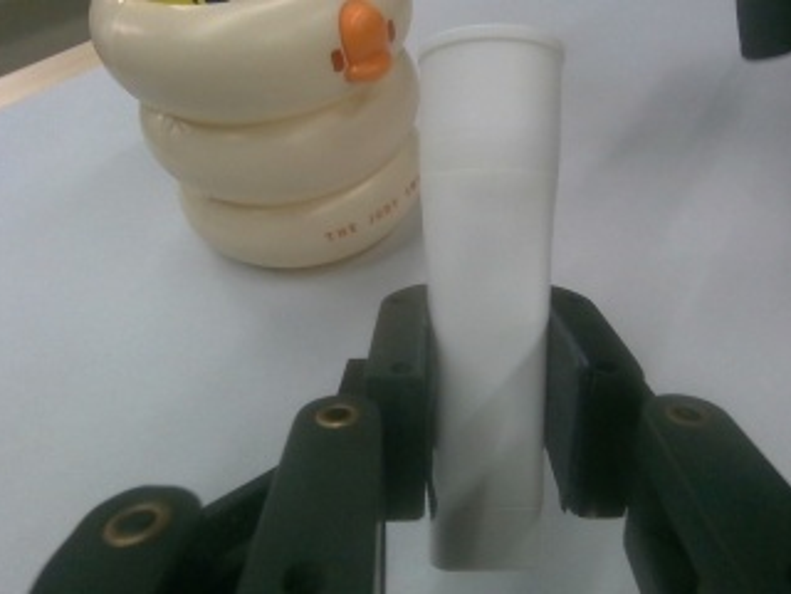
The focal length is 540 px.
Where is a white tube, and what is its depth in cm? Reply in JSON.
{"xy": [490, 68], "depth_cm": 7.4}
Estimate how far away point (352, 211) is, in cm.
19.5
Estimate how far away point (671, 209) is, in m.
0.226
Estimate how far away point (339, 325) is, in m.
0.196
